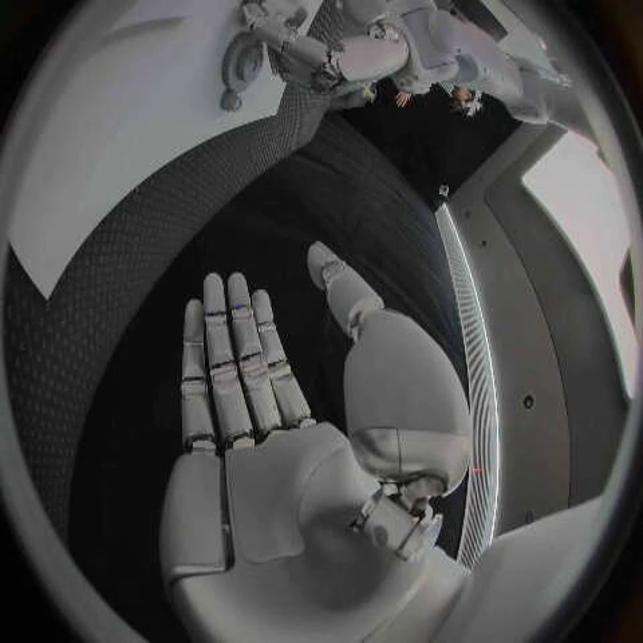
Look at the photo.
(1) Please determine how far apart the point at 215,139 and the point at 205,142 are. Use mm.
Solution: 19 millimetres
(2) Estimate the true distance between the point at 157,252 and the point at 174,225.
A: 59 millimetres
B: 38 millimetres
Solution: B
(3) Distance from camera to the point at 215,139: does it exceed 400 millimetres?
A: Yes
B: No
Solution: B
